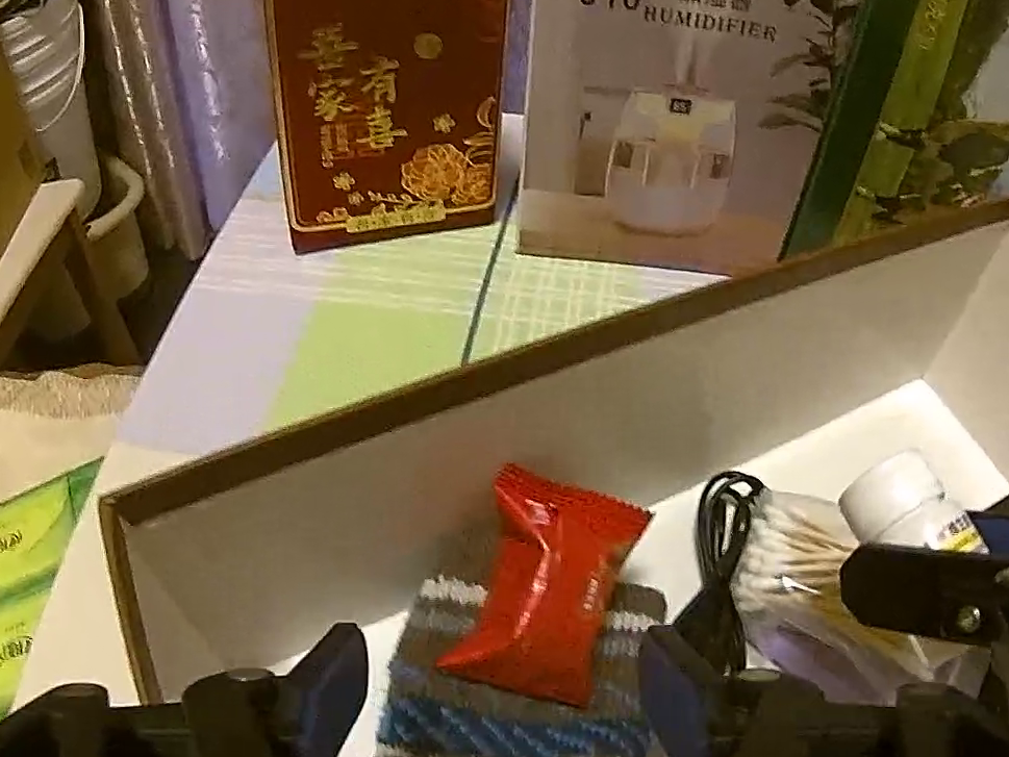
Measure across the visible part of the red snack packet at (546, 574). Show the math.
True span ≈ 6.3 cm
Edge pixels: (508, 689), (576, 488)
Apparent span = √((576 - 508)² + (689 - 488)²) = 212 px
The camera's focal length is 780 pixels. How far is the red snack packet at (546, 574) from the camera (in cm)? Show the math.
Distance = focal length · true span / apparent span = 780 · 6.3 / 212 = 23.2 cm
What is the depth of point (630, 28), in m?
0.277
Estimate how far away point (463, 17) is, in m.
0.294
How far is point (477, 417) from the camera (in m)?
0.197
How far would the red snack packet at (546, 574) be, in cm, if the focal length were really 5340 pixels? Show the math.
Distance = focal length · true span / apparent span = 5340 · 6.3 / 212 = 158.7 cm
